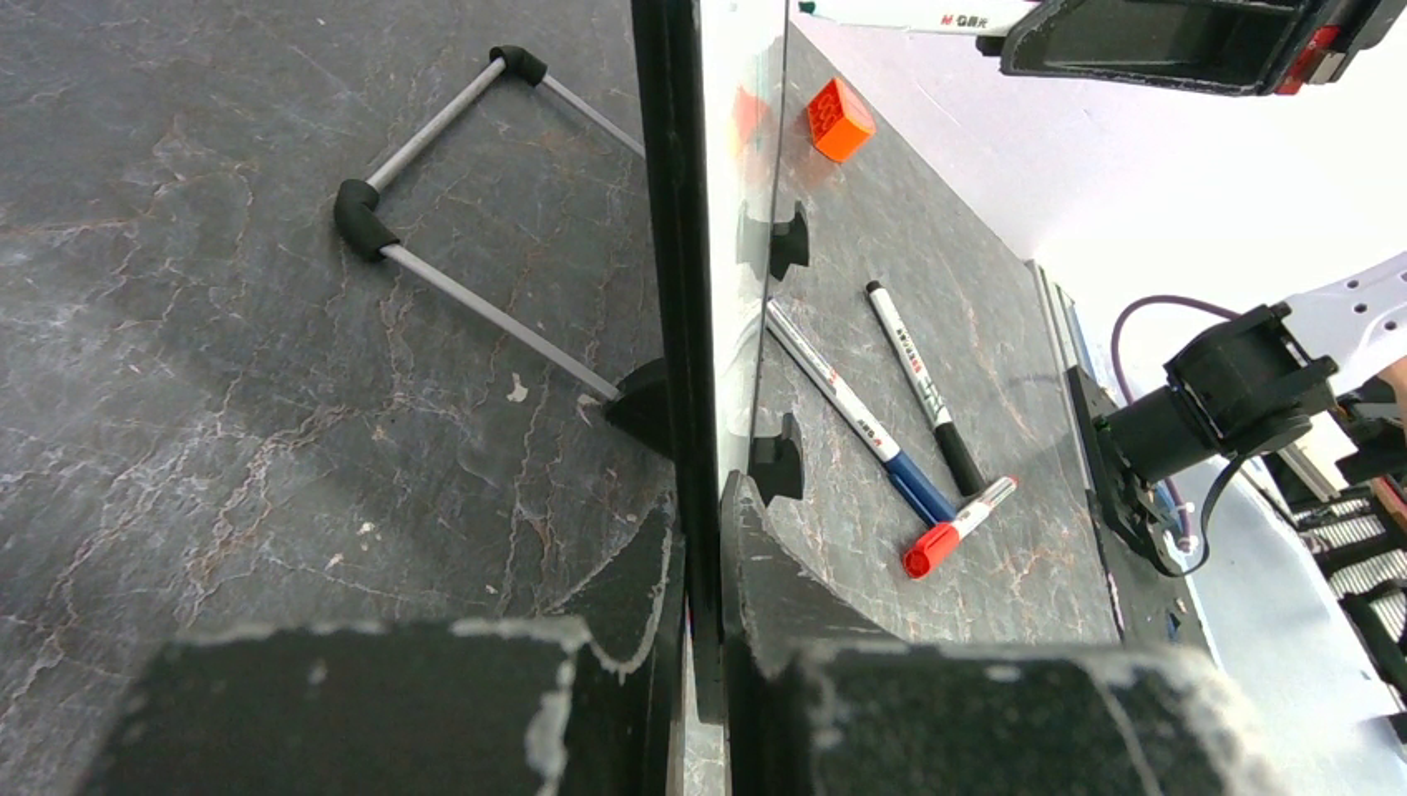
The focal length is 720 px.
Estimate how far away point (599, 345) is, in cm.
25.4
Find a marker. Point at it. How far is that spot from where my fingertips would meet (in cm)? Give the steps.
Where the fingertips would meet: at (705, 490), depth: about 14.9 cm
Marker: at (964, 468), depth: about 38.0 cm
Ahead = object depth - fingertip depth = 38.0 - 14.9 = 23.1 cm
Right of the fingertips: about 13.4 cm
Down from the fingertips: about 1.7 cm
Distance = sqrt(ahead^2 + right^2 + down^2) = sqrt(23.1^2 + 13.4^2 + 1.7^2) = 26.8 cm
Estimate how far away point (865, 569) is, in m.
0.29
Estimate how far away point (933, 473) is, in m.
0.37
